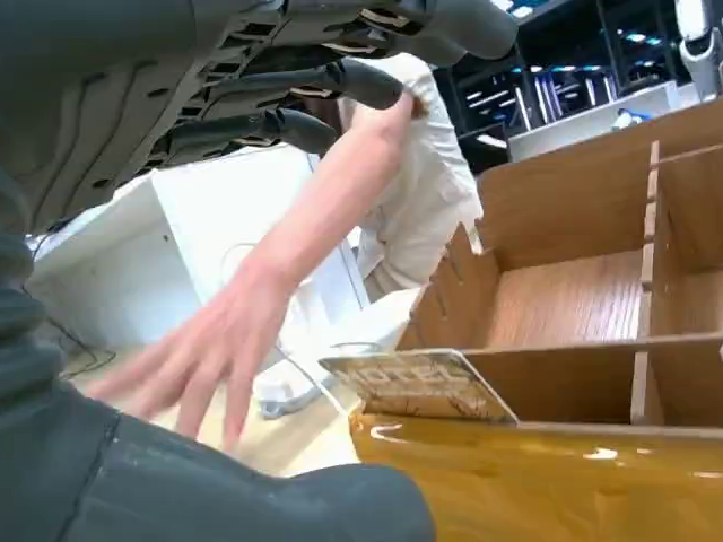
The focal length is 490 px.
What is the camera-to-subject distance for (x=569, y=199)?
24.1 cm

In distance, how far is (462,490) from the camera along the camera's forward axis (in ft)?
0.49

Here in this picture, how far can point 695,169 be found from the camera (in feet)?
0.61

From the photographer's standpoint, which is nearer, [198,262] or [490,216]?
[490,216]

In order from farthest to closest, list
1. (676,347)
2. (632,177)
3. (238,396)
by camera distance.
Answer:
1. (238,396)
2. (632,177)
3. (676,347)

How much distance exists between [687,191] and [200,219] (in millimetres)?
402

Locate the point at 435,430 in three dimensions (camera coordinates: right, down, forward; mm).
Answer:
(24, 51, 154)

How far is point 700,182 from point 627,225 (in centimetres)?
4.7

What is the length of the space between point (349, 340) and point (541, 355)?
1.039ft

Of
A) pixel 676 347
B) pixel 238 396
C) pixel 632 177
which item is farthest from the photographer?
pixel 238 396

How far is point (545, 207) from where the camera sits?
0.25 meters

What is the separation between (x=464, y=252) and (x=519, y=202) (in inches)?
1.56

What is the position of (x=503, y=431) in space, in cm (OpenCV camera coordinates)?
(4.2, 4.7, 13.9)

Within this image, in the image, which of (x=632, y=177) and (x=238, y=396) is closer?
(x=632, y=177)

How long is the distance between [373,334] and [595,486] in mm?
348

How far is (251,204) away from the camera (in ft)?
1.67

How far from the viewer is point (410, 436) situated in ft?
0.52

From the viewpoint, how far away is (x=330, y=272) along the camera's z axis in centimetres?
57.0

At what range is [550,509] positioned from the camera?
133 millimetres

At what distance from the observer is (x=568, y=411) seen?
0.509 feet

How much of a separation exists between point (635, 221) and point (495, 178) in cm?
7.3

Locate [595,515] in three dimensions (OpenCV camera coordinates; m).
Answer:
(0.063, 0.066, 0.125)

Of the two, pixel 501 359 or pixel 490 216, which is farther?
pixel 490 216
